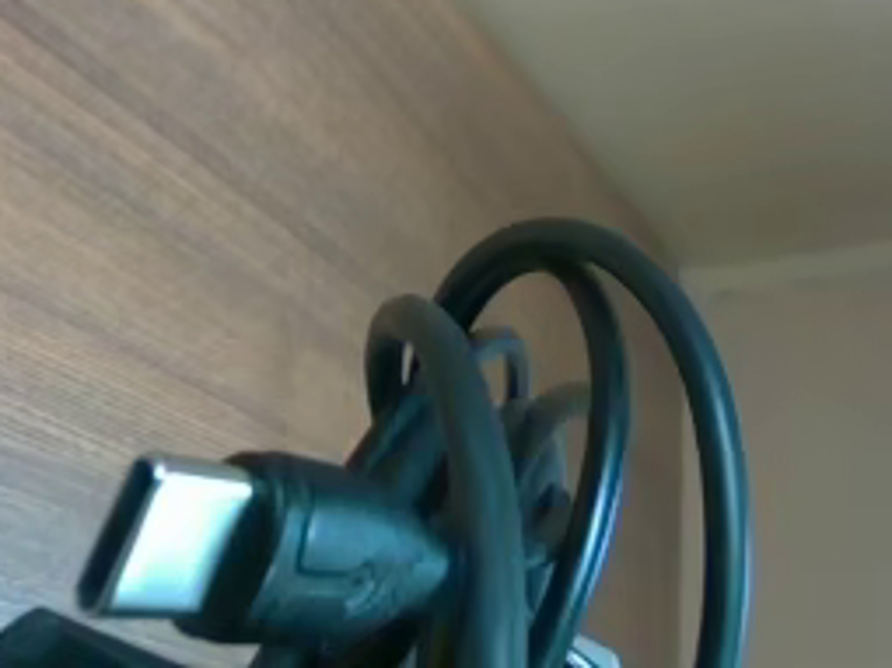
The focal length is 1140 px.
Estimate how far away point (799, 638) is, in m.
0.959
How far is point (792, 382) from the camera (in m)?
1.030
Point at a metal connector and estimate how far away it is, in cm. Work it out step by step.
Location: (180, 508)
Endpoints: (130, 614), (201, 462)
Size in pixels = sqrt((201 - 130)**2 + (614 - 462)**2) = 168 px
Real size ~ 1.3 cm
Depth = focal length * real size / size in pixels = 1140 * 1.3 / 168 = 8.8 cm
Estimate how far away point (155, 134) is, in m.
0.488
